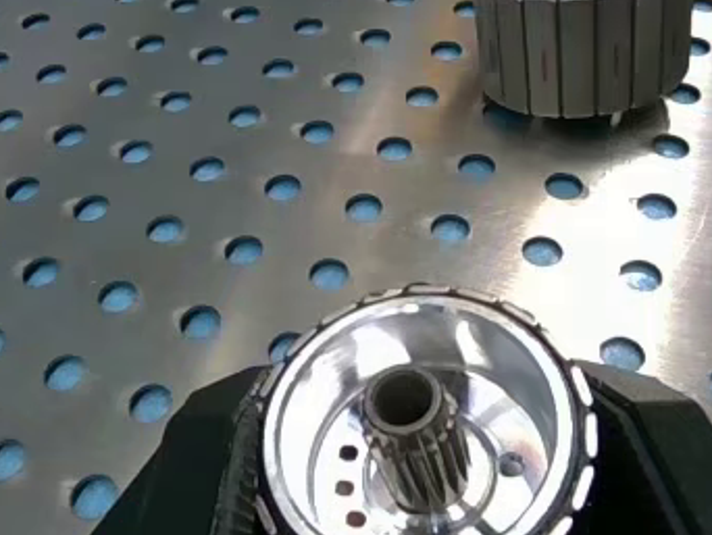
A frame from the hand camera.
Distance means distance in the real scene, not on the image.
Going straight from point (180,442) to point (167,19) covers 124 mm.
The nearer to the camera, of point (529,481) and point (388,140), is point (529,481).
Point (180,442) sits 93 mm from the camera.
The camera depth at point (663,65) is 148 mm.
